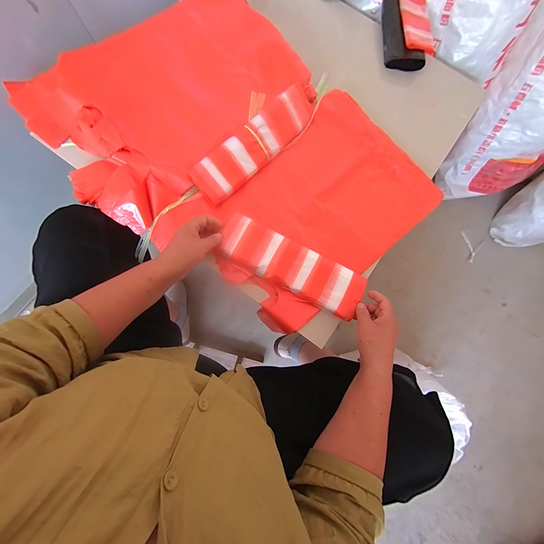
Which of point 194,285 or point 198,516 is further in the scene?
point 194,285

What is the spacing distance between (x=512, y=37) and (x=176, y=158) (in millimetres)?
850

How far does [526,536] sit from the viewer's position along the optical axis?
2.368 feet

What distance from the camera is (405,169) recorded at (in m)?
0.533

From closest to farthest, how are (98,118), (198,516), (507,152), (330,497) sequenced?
1. (198,516)
2. (330,497)
3. (98,118)
4. (507,152)

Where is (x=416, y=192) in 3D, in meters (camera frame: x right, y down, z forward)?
(0.316, -0.173, 0.518)

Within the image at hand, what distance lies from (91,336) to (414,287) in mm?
1007

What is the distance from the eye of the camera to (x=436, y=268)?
3.135 feet

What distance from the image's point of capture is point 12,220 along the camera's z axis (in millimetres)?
724

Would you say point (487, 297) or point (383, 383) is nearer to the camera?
point (383, 383)

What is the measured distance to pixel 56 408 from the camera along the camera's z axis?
224mm

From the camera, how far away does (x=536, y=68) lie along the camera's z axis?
60.3cm

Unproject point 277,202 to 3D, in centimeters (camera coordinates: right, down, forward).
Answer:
(1.3, -15.3, 52.2)

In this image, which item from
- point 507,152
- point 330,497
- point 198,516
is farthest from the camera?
point 507,152

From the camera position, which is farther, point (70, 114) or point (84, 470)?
point (70, 114)

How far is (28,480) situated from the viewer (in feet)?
0.543

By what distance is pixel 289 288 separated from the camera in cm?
46.2

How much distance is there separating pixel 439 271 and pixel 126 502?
1.114m

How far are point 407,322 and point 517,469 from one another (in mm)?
563

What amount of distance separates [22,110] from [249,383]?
2.369 ft

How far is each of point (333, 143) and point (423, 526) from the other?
1176 millimetres

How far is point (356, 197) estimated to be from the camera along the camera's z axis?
1.707 ft

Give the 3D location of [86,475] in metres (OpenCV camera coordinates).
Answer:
(-0.144, 0.158, 0.184)
